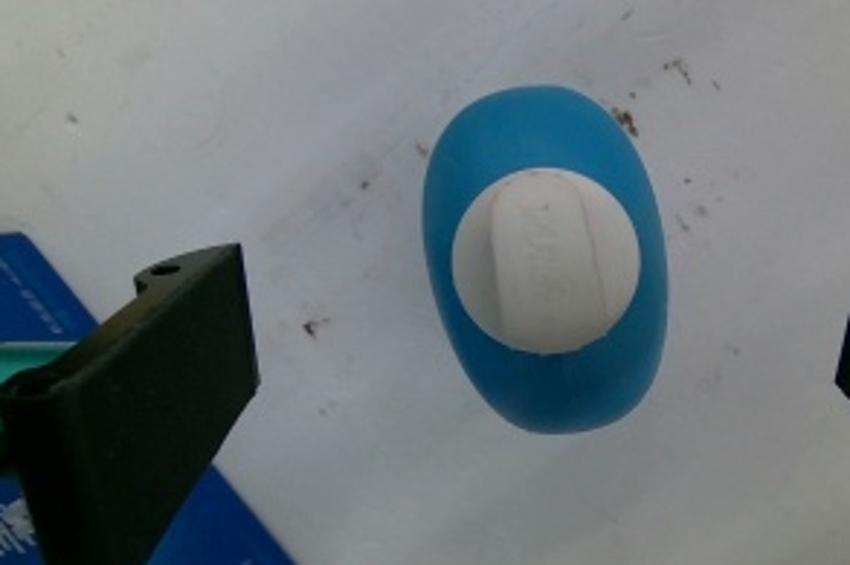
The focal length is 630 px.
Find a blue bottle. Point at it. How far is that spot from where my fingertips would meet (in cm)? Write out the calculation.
Where the fingertips would meet: at (544, 296), depth ≈ 11.4 cm
Blue bottle: at (543, 236), depth ≈ 9.8 cm
Forward = object depth - fingertip depth = 9.8 - 11.4 = -1.6 cm
Right of the fingertips ≈ -0.1 cm
Down from the fingertips ≈ -1.0 cm
Straight-line distance = √(forward² + right² + down²) = √((-1.6)² + (-0.1)² + (-1.0)²) = 1.9 cm
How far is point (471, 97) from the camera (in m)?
0.29
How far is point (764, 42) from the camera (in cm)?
28.2
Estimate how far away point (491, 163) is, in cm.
12.7
